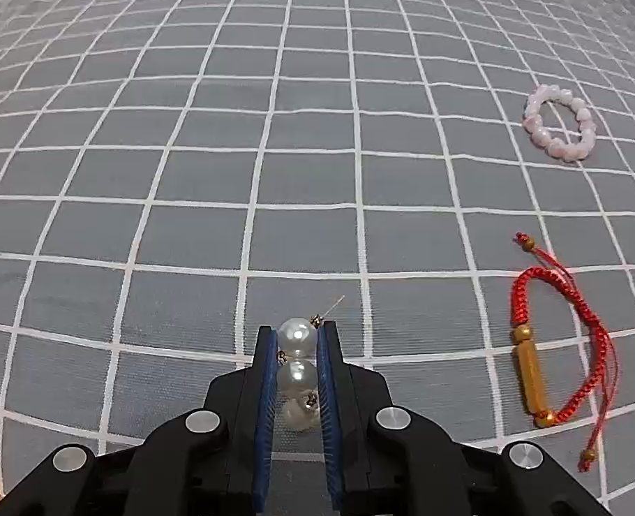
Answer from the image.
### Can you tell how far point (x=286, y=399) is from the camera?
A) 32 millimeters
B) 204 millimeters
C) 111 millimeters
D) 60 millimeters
C)

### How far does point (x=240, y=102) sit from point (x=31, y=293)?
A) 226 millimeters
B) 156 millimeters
B)

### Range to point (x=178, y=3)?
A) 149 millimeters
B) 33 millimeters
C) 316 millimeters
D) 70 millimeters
C)

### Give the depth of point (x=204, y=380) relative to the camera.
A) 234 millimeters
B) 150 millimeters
B)

